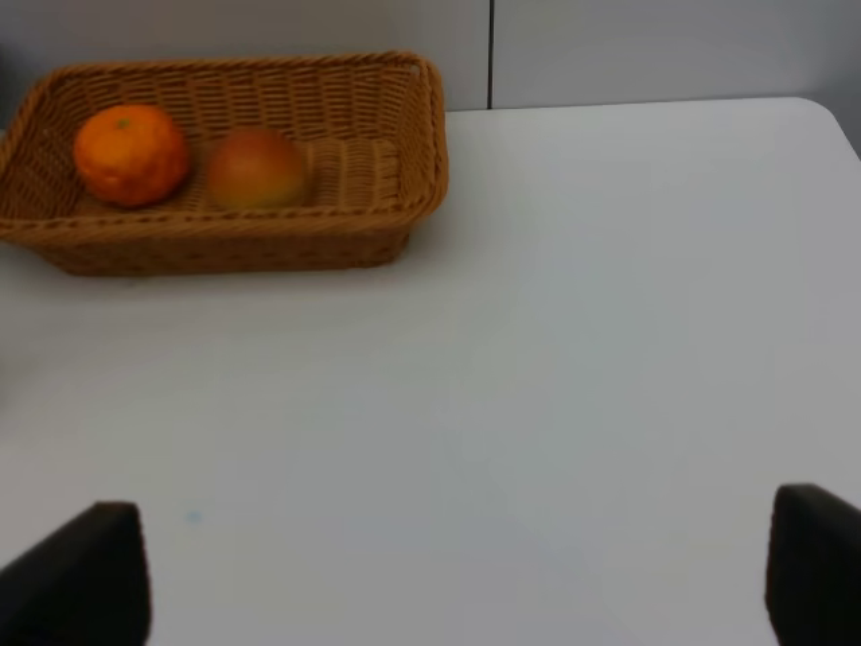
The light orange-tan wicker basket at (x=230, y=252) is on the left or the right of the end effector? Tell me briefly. Left for the light orange-tan wicker basket.
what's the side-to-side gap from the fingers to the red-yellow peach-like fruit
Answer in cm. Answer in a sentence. It's 11.0 cm left.
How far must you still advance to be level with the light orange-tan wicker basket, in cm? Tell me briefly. Roughly 37.9 cm ahead of the tips.
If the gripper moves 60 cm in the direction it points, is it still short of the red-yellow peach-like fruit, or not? Nope
